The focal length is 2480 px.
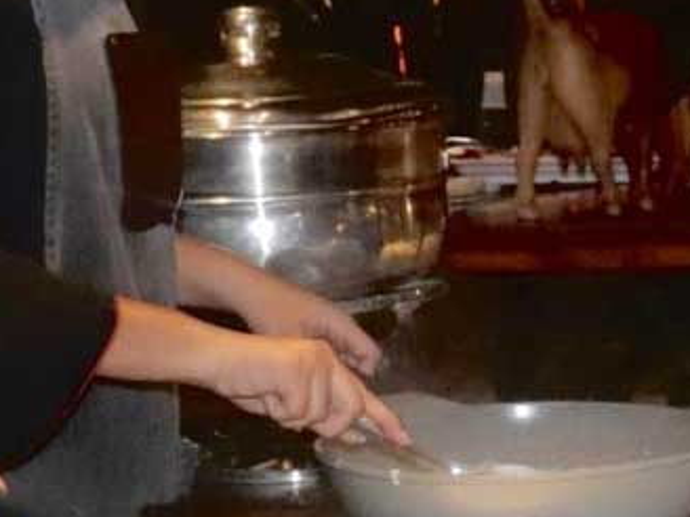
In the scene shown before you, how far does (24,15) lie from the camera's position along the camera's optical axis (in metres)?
2.40

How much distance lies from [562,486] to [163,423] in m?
0.74

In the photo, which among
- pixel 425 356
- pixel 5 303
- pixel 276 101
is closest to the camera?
pixel 5 303

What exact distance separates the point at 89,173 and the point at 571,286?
212cm

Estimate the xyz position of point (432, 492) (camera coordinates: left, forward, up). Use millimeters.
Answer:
(-73, 2071, -195)

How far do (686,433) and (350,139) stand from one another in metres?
1.02

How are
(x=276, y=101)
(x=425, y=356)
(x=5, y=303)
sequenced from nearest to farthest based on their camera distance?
(x=5, y=303) → (x=276, y=101) → (x=425, y=356)

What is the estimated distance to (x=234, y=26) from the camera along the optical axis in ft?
10.9

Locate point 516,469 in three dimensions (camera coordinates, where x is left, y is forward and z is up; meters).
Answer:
(-0.15, 2.12, -0.18)

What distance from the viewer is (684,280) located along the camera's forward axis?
4492 millimetres

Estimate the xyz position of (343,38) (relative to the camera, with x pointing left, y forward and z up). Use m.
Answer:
(0.00, 4.98, 0.44)

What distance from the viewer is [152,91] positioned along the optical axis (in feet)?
8.55

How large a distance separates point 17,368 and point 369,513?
352 millimetres

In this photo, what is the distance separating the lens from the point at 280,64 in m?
3.31

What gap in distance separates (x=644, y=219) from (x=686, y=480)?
91.7 inches

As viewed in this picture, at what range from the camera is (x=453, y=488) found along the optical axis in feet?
6.78

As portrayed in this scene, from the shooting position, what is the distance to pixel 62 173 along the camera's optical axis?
247cm

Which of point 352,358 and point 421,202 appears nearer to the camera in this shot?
point 352,358

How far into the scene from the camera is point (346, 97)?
3233 mm

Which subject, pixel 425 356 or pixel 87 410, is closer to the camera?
pixel 87 410

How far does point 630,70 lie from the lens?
461 cm

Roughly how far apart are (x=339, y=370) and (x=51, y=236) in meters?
0.48
